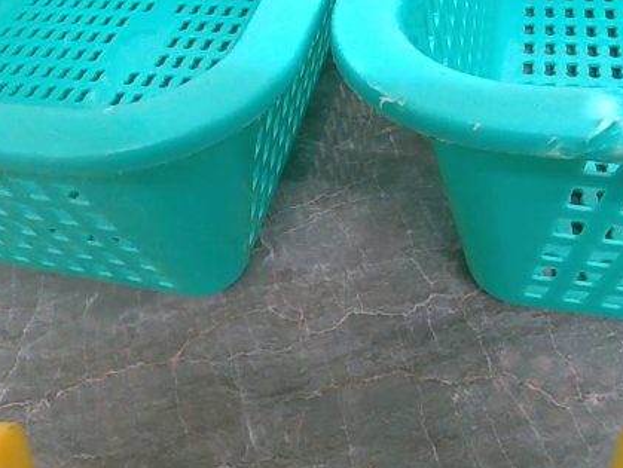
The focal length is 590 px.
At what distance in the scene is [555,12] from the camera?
0.28m

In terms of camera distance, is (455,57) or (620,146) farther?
(455,57)

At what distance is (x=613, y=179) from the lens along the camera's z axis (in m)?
0.10

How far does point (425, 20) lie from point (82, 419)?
147mm

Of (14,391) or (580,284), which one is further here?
(14,391)

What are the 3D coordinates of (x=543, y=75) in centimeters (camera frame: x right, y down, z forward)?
(10.0, -6.8, 25.0)

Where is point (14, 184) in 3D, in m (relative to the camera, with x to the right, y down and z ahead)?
(-0.069, -0.011, 0.136)

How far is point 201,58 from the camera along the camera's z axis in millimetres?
278

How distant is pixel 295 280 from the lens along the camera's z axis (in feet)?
0.65

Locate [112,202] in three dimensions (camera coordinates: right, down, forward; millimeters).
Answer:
(-45, -7, 132)

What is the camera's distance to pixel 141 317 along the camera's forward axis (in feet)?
0.64

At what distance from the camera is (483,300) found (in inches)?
7.36

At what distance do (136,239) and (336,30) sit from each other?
0.08 metres

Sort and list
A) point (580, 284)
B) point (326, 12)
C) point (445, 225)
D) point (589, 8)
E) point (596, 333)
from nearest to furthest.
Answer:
point (326, 12) < point (580, 284) < point (596, 333) < point (445, 225) < point (589, 8)

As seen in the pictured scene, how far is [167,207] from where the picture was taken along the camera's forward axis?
13.5 cm

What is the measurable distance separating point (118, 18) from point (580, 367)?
27.3 cm

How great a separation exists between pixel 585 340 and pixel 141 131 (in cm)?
14.6

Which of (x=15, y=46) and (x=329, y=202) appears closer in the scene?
(x=329, y=202)

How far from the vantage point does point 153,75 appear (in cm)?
27.4

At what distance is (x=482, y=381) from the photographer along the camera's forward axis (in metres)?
0.17

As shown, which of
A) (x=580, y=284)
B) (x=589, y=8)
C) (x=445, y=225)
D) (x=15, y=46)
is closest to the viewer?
(x=580, y=284)

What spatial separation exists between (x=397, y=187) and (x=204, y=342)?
0.09 m

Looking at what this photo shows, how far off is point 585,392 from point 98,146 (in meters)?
0.15
